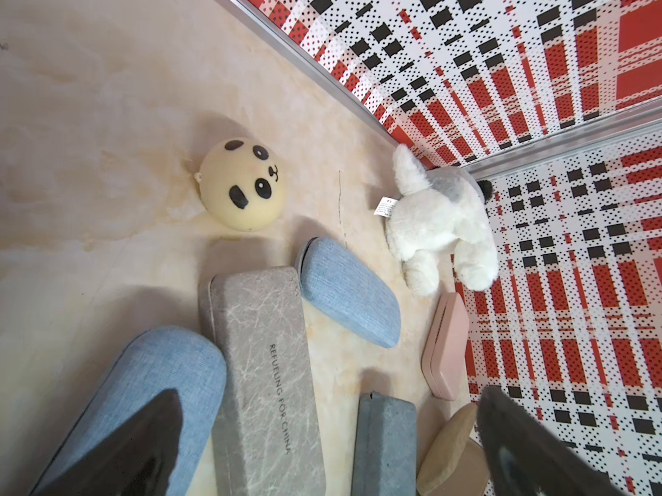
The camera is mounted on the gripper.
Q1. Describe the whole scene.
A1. A pale, marbled surface holds several elongated cases in blue, grey and pink, along with a cream ball that has a dark-marked face and a fluffy white plush toy. Red, black and white checked material with metal-coloured edging fills the right side. Dark, blurry gripper fingers reach in from the bottom edge.

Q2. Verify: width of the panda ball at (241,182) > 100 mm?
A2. no

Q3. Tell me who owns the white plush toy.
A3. I can't tell from the photo.

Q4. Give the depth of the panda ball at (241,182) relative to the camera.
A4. ~210 mm

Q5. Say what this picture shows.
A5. Several glasses-style cases, a round toy with a face and a white plush toy lie on a pale marbled surface beside a checked patterned covering.

